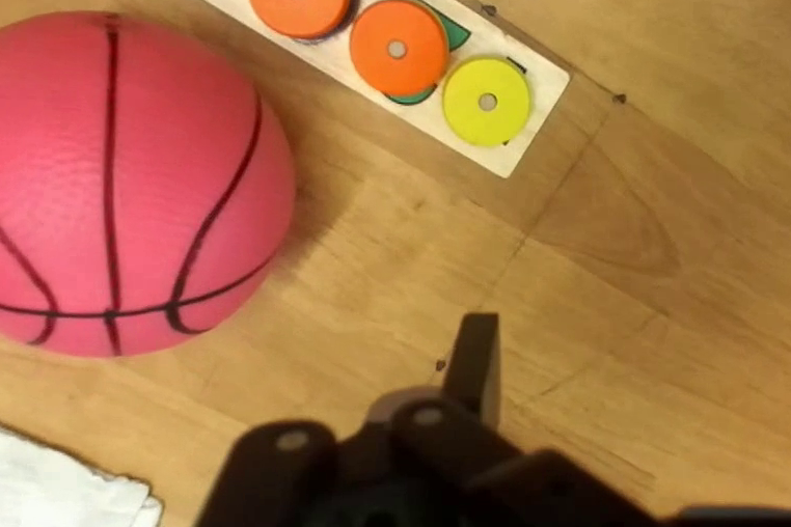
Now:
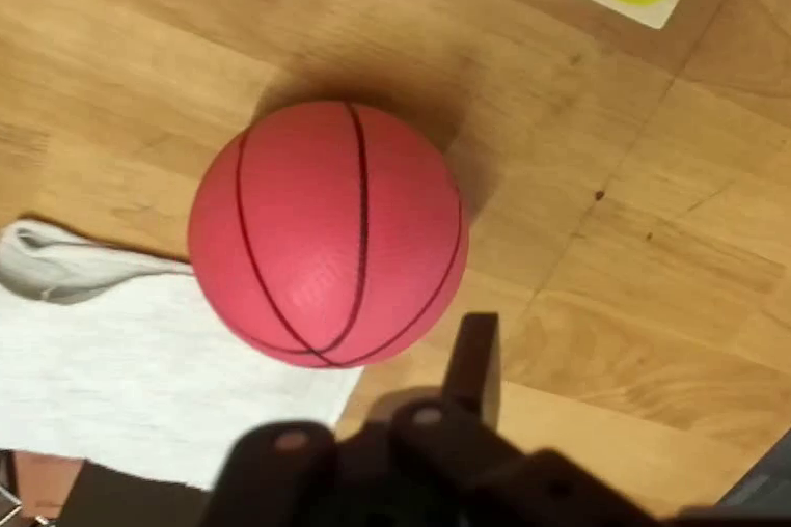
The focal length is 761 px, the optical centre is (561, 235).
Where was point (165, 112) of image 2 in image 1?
out of view
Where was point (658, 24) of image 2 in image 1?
[505, 172]
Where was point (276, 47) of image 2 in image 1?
hidden
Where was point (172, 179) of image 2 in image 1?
out of view
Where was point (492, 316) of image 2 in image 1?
on the gripper
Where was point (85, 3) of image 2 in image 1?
out of view
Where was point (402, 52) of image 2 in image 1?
hidden
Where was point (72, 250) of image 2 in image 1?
out of view
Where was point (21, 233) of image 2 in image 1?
out of view
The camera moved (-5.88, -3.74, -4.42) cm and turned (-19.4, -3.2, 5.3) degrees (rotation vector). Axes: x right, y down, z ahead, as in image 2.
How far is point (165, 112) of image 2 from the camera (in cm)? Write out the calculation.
Same point in image 1: out of view, so can't triangulate
Depth ~ 36.7 cm
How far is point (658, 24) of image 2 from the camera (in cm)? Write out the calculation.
Same point in image 1: (505, 172)
Lens distortion: small
With the camera's turn undone = (505, 172) rotated by (19.4, 3.2, -5.3) degrees = (526, -101)
Disparity in x = 526 - 658 = -132 px
Pixels from centre = 526 - 561 = -35 px
Depth = (focal length * move right - pixels from centre * move ahead) / disparity = (761 * (-5.88) - (-35) * (-4.42)) / (-132) = (-4474.68 - 154.7) / (-132) = -4629.38 / (-132) = 35.1 cm
